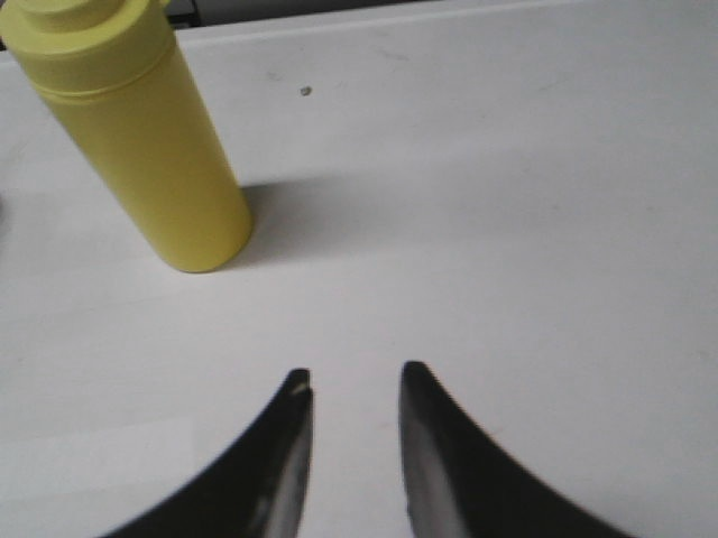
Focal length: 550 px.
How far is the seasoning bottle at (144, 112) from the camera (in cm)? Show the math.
Physical size ~ 5.9 cm
Edge pixels: (83, 153), (193, 80)
Size in pixels = sqrt((193 - 83)**2 + (153 - 80)**2) = 132 px
Depth = focal length * physical size / size in pixels = 550 * 5.9 / 132 = 24.6 cm
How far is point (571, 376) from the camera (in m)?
0.293
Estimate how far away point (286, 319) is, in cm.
32.0
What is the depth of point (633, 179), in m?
0.357
